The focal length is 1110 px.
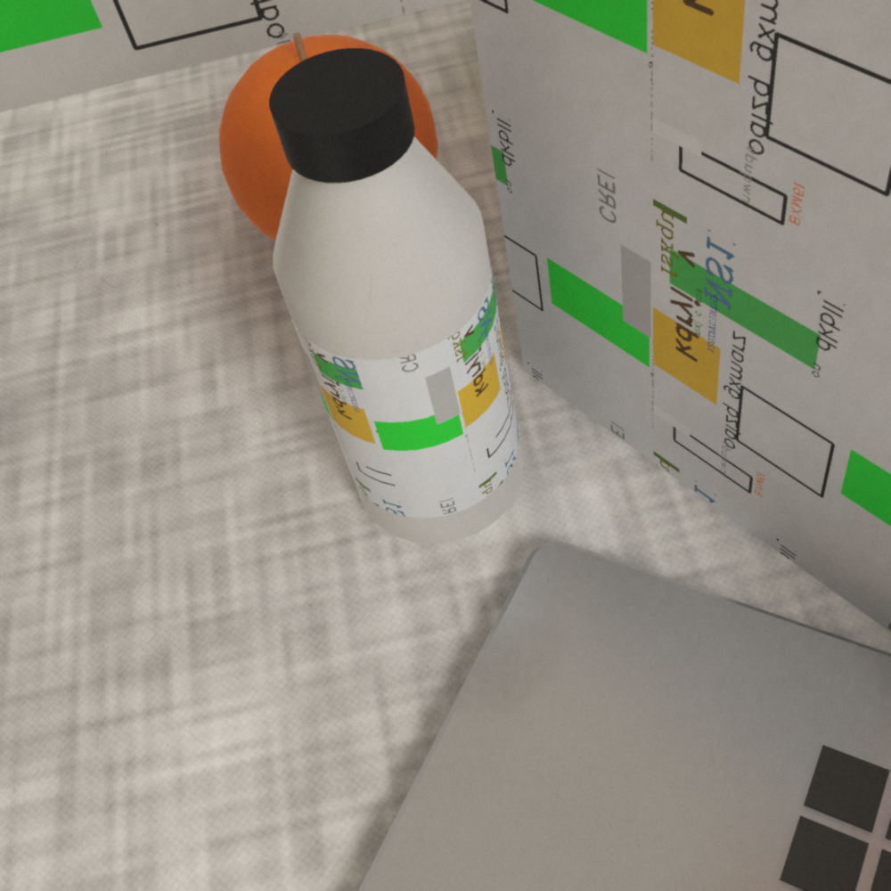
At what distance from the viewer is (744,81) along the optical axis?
21.4cm

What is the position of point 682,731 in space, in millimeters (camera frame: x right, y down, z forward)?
(60, 72, 283)

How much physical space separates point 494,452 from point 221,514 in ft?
0.320

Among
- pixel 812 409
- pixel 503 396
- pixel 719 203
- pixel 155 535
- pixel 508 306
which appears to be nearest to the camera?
pixel 719 203

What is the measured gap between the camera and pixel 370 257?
25.3cm

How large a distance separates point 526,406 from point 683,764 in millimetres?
133

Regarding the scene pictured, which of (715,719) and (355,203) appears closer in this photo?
(355,203)

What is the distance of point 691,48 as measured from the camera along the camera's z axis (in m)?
0.219

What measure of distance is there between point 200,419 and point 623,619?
166mm

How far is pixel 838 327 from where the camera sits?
9.39 inches

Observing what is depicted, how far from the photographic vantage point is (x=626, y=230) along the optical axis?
27.6 centimetres

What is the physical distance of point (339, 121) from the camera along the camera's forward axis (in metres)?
0.234

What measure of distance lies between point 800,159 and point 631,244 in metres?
0.067

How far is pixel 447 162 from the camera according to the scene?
0.446 metres

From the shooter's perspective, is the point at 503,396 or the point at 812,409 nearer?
the point at 812,409

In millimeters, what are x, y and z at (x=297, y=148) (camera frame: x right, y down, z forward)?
(-32, -64, 238)

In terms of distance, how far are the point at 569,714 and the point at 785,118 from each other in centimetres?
15.7

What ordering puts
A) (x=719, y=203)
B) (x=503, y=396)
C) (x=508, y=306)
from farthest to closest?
(x=508, y=306) → (x=503, y=396) → (x=719, y=203)

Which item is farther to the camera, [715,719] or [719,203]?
[715,719]

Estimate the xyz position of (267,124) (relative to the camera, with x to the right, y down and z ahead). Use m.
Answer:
(-0.059, -0.107, 0.370)

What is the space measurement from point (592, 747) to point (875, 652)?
0.253 ft

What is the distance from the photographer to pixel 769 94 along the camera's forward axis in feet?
0.694

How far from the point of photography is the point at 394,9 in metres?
0.855
